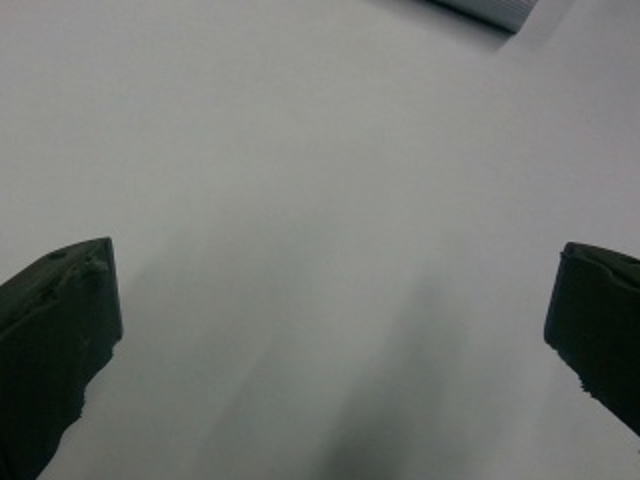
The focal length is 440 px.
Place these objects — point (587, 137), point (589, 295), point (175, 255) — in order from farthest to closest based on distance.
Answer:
point (587, 137), point (175, 255), point (589, 295)

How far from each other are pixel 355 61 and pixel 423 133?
5.4 centimetres

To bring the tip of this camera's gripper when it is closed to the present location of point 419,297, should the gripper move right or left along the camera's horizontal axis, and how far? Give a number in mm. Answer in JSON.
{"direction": "right", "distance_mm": 33}

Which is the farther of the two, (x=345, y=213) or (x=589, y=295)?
(x=345, y=213)

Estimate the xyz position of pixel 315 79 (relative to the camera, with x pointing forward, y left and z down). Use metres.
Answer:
(0.208, 0.003, -0.077)

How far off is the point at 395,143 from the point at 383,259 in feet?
0.190

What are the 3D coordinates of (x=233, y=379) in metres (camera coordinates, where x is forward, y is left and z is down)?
(0.138, 0.028, 0.045)

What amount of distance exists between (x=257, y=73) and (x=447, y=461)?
0.179 metres

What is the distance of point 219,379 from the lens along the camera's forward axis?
0.137m

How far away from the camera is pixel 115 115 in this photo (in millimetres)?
188

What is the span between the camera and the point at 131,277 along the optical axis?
0.151 meters

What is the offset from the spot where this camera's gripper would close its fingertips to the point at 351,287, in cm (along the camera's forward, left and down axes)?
(4.3, -0.9, 0.9)

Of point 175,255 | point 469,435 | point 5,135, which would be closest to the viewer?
point 469,435

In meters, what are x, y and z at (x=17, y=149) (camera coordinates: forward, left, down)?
(0.175, 0.129, -0.039)

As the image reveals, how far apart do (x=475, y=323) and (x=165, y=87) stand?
168 millimetres

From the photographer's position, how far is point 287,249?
0.532 feet

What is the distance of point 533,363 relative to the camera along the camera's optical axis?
148 mm

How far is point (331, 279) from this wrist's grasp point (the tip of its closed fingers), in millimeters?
44

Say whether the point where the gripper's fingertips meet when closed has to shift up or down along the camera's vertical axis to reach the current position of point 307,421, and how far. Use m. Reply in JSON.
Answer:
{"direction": "down", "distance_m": 0.048}

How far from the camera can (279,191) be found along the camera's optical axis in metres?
0.175

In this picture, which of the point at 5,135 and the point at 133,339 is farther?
the point at 5,135

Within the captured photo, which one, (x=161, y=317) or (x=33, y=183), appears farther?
(x=33, y=183)

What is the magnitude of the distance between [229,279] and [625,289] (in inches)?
4.54

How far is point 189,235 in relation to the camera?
162 mm

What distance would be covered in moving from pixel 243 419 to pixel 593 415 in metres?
0.110

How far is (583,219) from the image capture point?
179 mm

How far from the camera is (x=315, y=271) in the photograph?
0.159m
